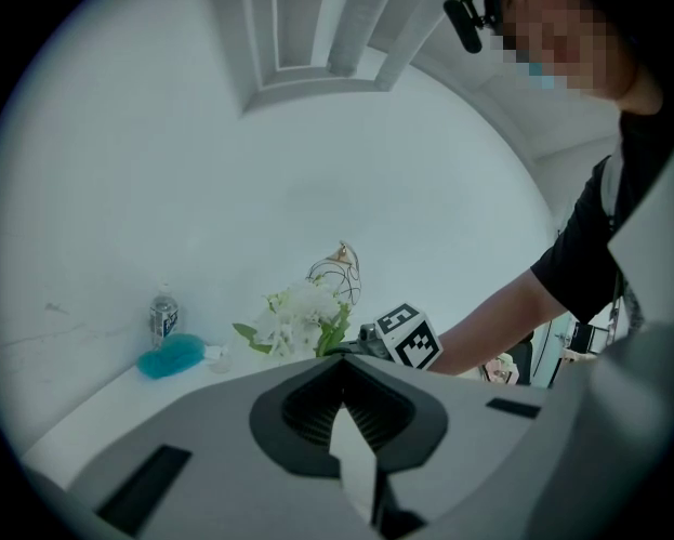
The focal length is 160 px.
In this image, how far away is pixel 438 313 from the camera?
597mm

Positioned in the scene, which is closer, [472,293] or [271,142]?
[271,142]

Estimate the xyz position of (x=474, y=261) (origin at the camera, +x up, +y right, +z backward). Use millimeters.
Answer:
(44, 650, -638)

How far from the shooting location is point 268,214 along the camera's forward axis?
18.04 inches

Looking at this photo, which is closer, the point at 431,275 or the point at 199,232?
the point at 199,232

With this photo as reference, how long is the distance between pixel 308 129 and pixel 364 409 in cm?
71.3

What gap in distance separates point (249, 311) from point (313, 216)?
0.344 metres

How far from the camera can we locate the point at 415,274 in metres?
0.564

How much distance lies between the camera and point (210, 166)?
403mm

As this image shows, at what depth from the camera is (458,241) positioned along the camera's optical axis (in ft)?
1.998

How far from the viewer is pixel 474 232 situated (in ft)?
2.079

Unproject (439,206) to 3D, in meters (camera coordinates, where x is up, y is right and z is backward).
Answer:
(0.265, 0.421, -0.583)

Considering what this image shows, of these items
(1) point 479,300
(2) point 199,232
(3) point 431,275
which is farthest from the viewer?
(1) point 479,300

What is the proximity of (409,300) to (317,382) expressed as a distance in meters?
0.563

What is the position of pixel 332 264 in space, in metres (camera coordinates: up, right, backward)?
(0.012, -0.009, -0.346)

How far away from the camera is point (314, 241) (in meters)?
0.487

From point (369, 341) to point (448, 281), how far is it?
0.571 metres

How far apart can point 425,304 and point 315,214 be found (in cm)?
51.9

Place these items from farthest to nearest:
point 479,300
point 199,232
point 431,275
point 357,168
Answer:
point 479,300 > point 431,275 > point 357,168 > point 199,232

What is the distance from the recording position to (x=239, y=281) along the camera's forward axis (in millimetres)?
441

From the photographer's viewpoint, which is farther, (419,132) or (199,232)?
(419,132)

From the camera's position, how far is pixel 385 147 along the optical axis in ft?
1.738
